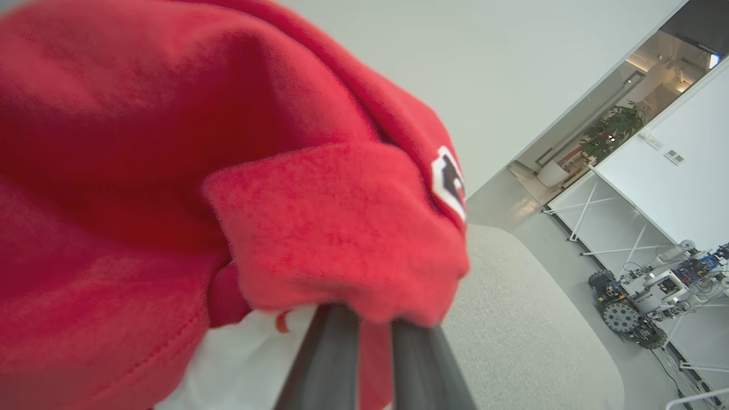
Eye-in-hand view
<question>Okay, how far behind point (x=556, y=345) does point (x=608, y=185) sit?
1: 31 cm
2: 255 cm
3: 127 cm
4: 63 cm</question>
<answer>2</answer>
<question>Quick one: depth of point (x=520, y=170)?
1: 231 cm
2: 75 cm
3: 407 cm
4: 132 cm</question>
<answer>3</answer>
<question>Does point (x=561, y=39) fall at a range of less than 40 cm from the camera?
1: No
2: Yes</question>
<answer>1</answer>
